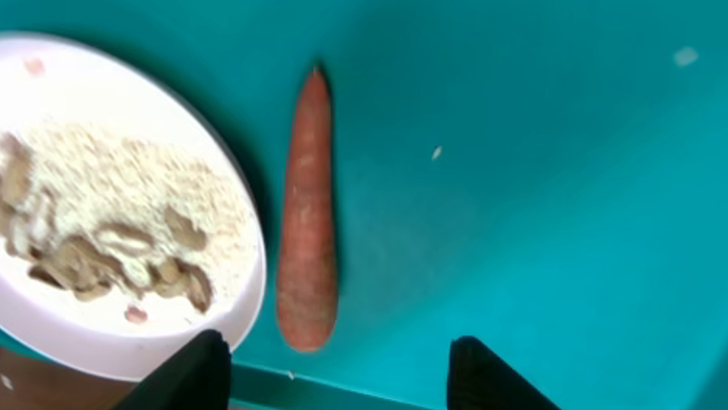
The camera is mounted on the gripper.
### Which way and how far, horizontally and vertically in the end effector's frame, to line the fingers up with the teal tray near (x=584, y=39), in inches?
right: 3.5 and up: 1.5

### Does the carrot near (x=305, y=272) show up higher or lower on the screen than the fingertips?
higher

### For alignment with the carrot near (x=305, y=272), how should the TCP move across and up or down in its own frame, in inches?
left: 0.6 and down: 2.3

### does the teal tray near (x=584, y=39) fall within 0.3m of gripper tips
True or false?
true

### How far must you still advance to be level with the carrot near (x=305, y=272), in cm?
10.6

